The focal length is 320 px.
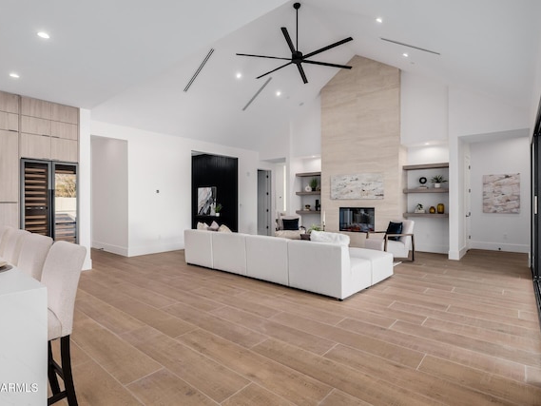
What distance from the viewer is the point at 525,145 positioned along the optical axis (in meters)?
6.85

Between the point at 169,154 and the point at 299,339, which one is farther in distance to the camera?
the point at 169,154

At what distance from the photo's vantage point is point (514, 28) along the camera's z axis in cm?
309

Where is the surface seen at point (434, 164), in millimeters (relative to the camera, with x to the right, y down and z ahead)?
(3659, -845, 6985)

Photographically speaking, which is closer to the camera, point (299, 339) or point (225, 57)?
point (299, 339)

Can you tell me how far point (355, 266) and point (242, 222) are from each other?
607cm

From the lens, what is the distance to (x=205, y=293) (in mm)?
4066

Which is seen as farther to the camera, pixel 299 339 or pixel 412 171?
pixel 412 171

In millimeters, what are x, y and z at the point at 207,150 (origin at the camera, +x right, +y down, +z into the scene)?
(-1701, -1419, 8618)

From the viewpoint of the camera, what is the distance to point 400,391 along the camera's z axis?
1.95 m

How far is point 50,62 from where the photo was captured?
386 cm

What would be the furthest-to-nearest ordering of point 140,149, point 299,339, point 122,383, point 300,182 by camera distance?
point 300,182 → point 140,149 → point 299,339 → point 122,383

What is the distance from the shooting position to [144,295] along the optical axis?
159 inches

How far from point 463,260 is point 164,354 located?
5991 mm

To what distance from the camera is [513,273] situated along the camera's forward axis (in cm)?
506

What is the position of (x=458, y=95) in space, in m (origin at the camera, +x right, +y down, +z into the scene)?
(3.82, -2.18, 6.37)

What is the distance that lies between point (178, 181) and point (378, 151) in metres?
4.96

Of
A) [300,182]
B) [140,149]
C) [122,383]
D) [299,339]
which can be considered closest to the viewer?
[122,383]

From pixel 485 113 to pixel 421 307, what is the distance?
4.57 metres

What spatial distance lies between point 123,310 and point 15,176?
3.11 m

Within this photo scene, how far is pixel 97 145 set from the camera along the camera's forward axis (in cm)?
802

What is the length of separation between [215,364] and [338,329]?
119cm

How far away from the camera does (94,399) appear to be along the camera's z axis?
191cm
